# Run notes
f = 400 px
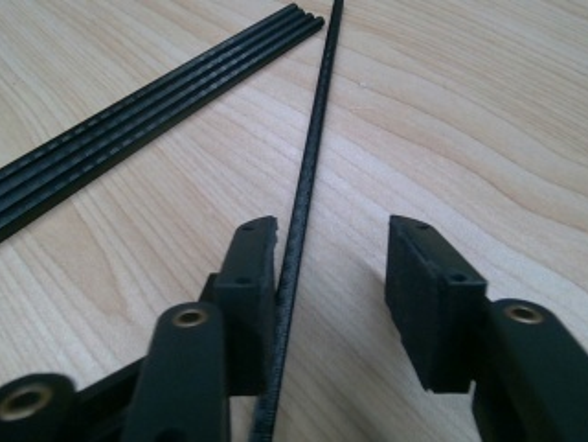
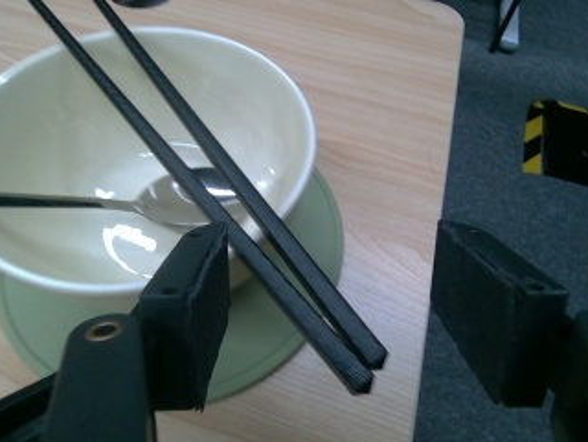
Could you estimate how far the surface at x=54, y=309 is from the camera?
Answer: 16.9 centimeters.
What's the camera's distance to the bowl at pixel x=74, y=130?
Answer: 16.9 centimeters.
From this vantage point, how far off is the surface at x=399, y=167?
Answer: 23.1 centimeters.
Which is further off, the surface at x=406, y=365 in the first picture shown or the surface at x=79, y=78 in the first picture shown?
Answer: The surface at x=79, y=78 in the first picture shown.
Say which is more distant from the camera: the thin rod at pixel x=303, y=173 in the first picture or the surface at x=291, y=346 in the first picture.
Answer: The thin rod at pixel x=303, y=173 in the first picture.
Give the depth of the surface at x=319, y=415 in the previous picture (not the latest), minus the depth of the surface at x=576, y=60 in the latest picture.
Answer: -134.6 centimeters.
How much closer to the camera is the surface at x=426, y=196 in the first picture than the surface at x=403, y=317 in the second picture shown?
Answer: 5.7 centimeters.
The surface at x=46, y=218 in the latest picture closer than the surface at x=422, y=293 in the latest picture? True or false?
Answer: True.
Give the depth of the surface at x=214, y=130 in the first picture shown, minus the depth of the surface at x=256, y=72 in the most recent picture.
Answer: -2.8 centimeters.
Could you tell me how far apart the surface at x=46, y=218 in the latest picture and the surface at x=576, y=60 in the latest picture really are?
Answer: 181.0 centimeters.
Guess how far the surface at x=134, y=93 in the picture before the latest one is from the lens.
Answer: 14.4 centimeters.
